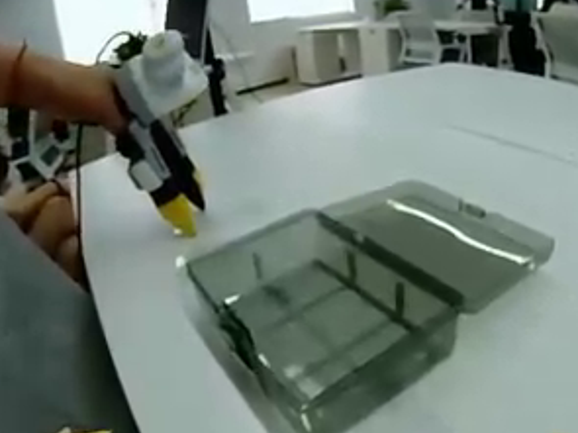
The open plastic box near (324, 318) is at a depth of two hundred ninety-two millimetres.
Relative to the camera, the surface at (496, 290) sits at a depth of two hundred thirty-seven millimetres.
Given the surface at (191, 87) and the surface at (226, 44), the farther one from the lens is the surface at (226, 44).
The surface at (73, 38) sits four thousand twenty-nine millimetres from the camera.
